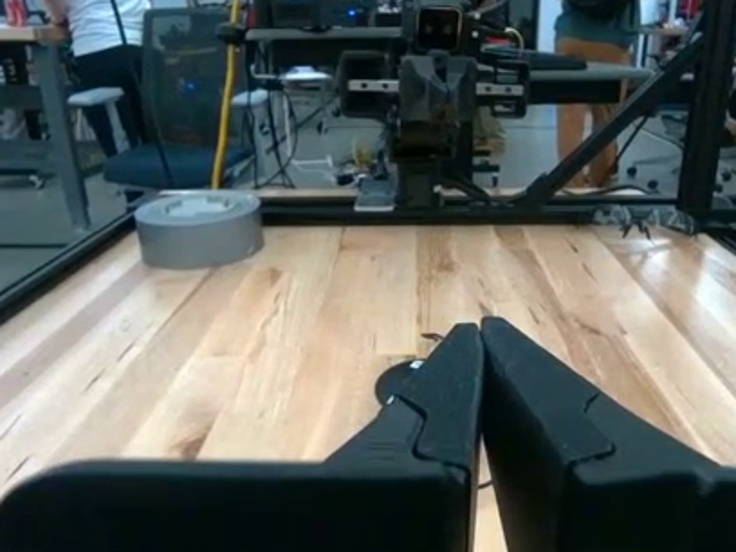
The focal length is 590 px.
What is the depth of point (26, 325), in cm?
52.5
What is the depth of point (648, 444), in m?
0.06
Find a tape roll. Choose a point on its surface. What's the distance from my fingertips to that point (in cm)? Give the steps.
Where the fingertips would meet: pixel (486, 345), depth ≈ 11.0 cm
Tape roll: pixel (201, 226), depth ≈ 64.6 cm
Ahead = object depth − fingertip depth = 64.6 − 11.0 = 53.6 cm
Right of the fingertips ≈ -26.6 cm
Down from the fingertips ≈ -3.8 cm
Total distance = √(ahead² + right² + down²) = √(53.6² + (-26.6)² + (-3.8)²) = 60.0 cm
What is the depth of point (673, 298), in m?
0.58
